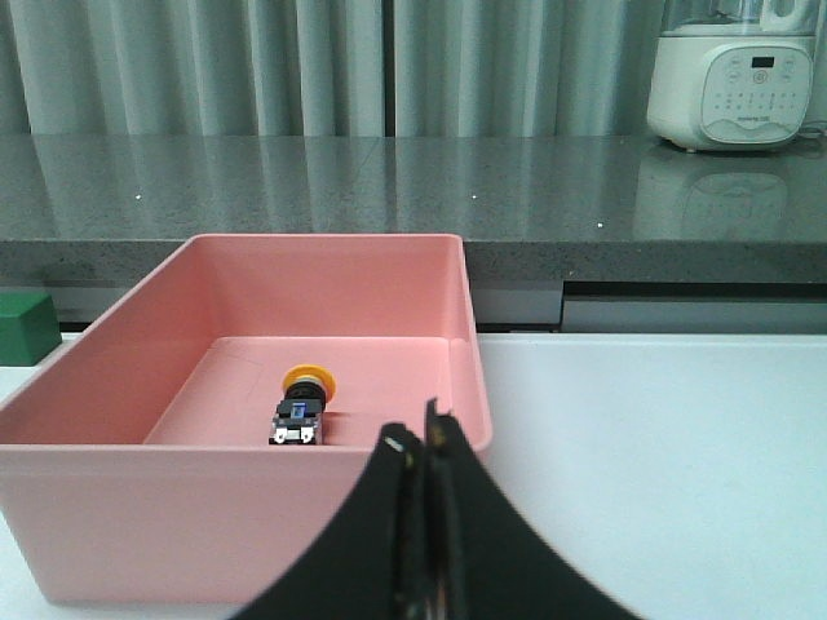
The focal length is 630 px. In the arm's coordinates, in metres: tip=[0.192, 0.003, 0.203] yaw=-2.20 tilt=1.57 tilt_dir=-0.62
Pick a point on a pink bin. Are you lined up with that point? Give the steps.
Pink bin: pixel (157, 518)
Where the gripper would land if it went straight down: below the image
Error right in the image ≈ -0.127 m
Error up in the image ≈ 0.142 m
Image right, in the arm's axes = (cos(yaw), sin(yaw)) = (cos(-2.20), sin(-2.20)) = (-0.589, -0.808)
Image up, in the arm's axes = (-sin(yaw), cos(yaw)) = (0.808, -0.589)
Move = error right · image right + error up · image up = -0.127 · (-0.589, -0.808) + 0.142 · (0.808, -0.589) = (0.190, 0.019) m
Target = tip + move = (0.192, 0.003) + (0.190, 0.019) = (0.382, 0.022) m
Distance to move = √(0.190² + 0.019²) = 0.191 m
Lined up (within 0.02 m)? 0.191 ≥ 0.02, so no
